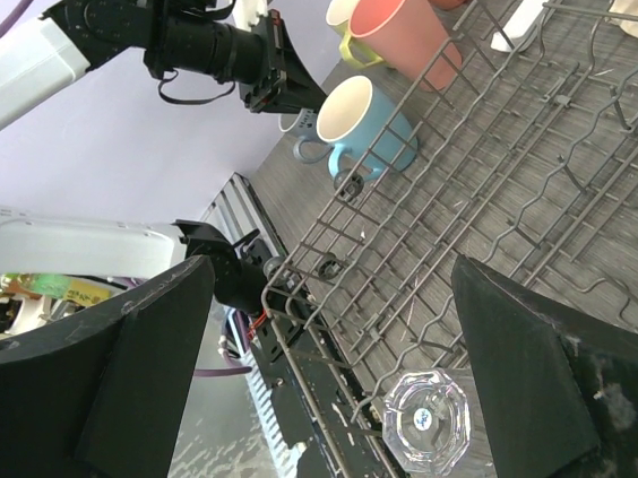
Fingertips: closer than 20 cm to the glossy blue mug seen at (347,107)? (yes/no)
No.

Please report the left/right offset of the grey mug seen at (300,124) from the gripper. A rough figure will do.
Left 4 cm.

How far forward must the end effector still travel before its fingertips draw level with the grey mug seen at (300,124)? A rough figure will do.
35 cm.

